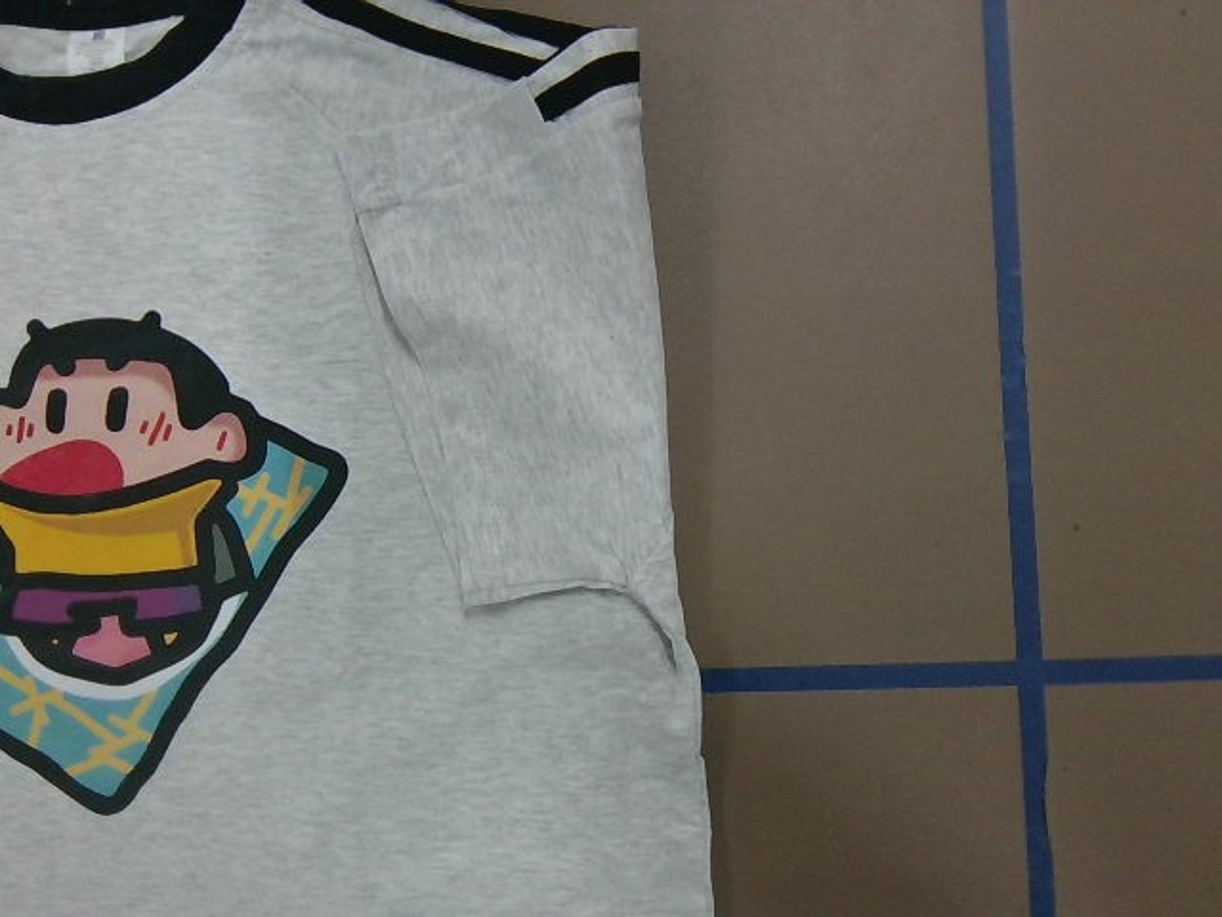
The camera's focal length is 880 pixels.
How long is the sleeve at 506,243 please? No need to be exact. 8 in.
